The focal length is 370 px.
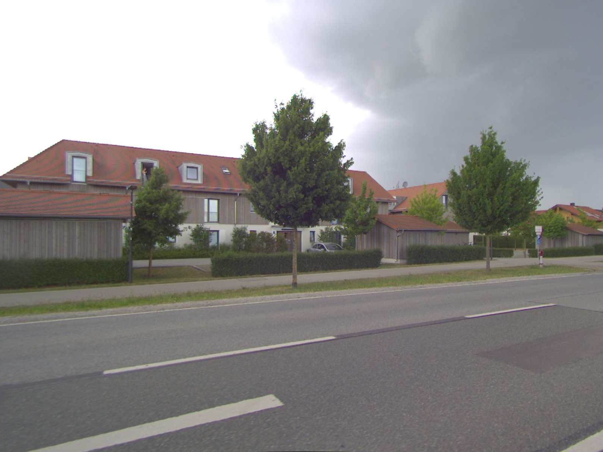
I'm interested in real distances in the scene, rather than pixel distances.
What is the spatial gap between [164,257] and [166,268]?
6443 mm

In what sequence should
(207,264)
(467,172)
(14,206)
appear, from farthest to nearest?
(207,264) > (467,172) > (14,206)

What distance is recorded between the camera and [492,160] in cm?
1955

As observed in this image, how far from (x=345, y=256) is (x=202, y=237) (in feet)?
48.4

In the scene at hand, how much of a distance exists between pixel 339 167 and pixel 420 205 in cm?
1958

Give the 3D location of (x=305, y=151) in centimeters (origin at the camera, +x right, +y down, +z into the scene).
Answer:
(15, -246, 1282)

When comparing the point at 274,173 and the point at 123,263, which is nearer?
the point at 274,173

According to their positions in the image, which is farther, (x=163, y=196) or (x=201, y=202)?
(x=201, y=202)

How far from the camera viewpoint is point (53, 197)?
58.6ft

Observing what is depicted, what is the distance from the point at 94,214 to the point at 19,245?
3.07 metres

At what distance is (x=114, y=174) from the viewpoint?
3098cm

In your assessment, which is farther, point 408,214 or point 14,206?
point 408,214

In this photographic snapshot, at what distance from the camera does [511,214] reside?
19.1 metres

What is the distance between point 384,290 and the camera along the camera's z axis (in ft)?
34.3

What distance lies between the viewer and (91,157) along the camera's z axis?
105 feet

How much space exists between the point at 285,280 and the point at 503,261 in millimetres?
16048

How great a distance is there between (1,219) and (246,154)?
10.6 m

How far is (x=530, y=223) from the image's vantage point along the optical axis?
33638mm

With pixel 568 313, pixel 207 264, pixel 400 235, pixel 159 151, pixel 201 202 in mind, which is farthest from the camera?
pixel 159 151

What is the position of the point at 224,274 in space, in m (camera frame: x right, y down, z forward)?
(-4.01, 2.41, 19.35)

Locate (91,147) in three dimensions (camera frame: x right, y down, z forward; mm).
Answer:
(-18940, -6855, 33819)

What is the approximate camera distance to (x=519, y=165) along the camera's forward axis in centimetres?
1890

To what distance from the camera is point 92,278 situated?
1625cm
